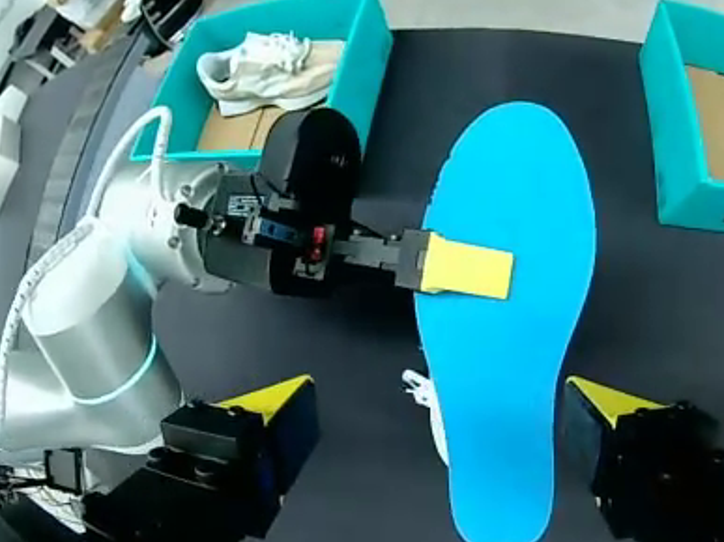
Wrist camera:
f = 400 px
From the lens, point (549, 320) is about 16.4 centimetres away.
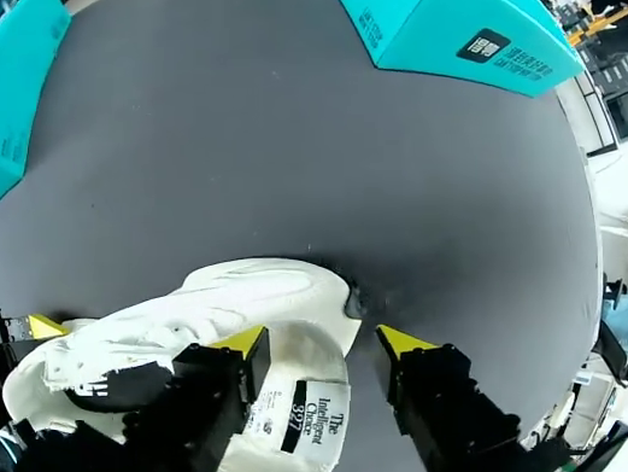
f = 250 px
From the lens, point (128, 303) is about 16.2 centimetres away.
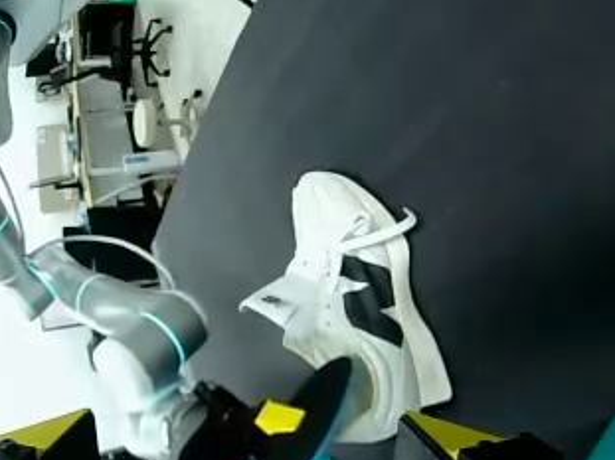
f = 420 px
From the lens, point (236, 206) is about 72.3 centimetres away.
